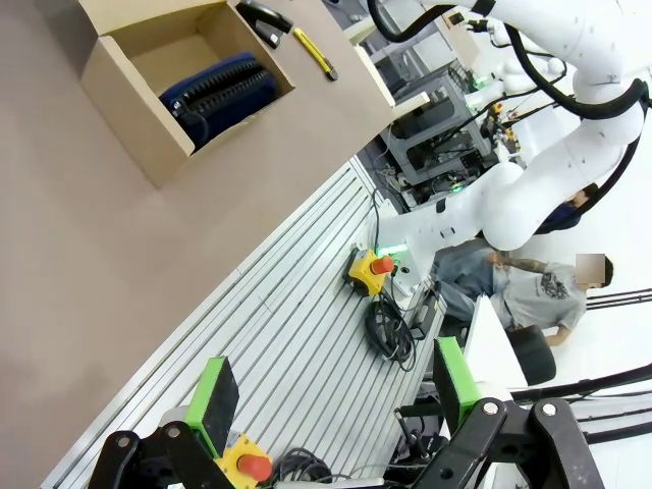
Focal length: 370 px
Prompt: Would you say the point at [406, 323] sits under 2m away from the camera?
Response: Yes.

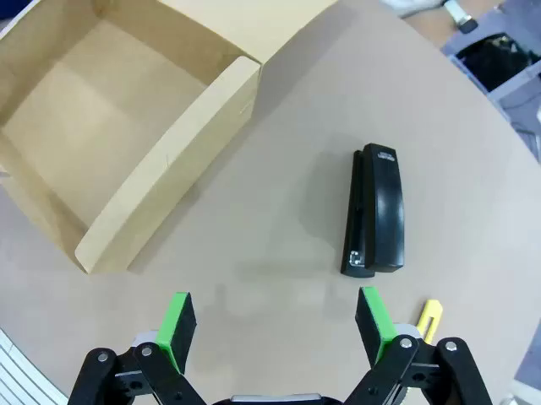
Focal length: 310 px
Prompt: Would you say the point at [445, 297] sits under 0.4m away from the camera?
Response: Yes.

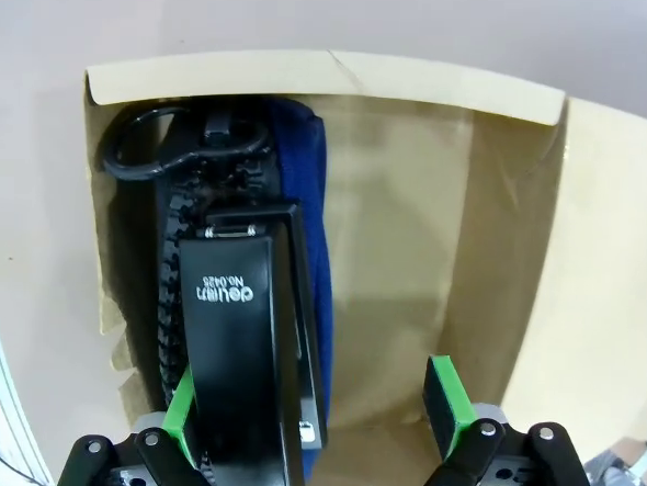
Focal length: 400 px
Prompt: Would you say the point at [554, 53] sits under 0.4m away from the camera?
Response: Yes.

